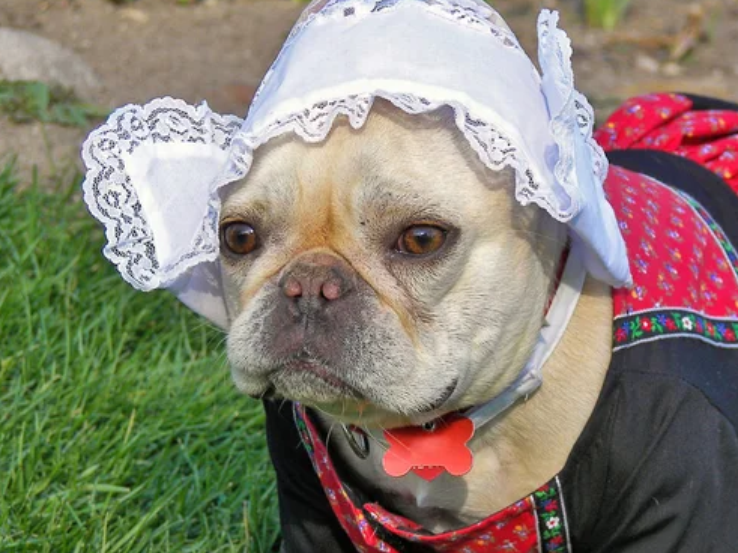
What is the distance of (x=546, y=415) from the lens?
2.23 metres

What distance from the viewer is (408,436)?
2242mm

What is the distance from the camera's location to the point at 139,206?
7.44 feet

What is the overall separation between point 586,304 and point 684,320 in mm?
156

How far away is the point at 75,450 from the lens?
2904mm

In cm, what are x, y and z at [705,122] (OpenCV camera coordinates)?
(66, -30, 283)

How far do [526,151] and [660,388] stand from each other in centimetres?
45

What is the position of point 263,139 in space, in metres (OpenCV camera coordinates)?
(-0.15, -0.19, 2.02)

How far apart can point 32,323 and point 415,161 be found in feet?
4.89

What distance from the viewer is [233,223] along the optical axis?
7.14ft

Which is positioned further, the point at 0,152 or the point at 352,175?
the point at 0,152

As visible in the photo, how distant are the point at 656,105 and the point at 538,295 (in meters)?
0.87

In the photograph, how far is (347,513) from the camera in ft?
7.84

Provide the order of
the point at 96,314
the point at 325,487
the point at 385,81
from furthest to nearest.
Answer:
1. the point at 96,314
2. the point at 325,487
3. the point at 385,81

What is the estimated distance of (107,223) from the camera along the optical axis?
225cm

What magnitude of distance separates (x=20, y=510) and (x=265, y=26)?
107 inches

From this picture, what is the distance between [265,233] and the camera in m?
2.15

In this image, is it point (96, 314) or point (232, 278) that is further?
point (96, 314)

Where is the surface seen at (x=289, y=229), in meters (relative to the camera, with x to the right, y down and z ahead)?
(-0.12, -0.07, 2.11)

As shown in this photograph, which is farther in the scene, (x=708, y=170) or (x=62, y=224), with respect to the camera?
(x=62, y=224)

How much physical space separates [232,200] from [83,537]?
83 cm

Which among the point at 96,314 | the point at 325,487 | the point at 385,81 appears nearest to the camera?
the point at 385,81

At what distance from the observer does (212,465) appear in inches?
120
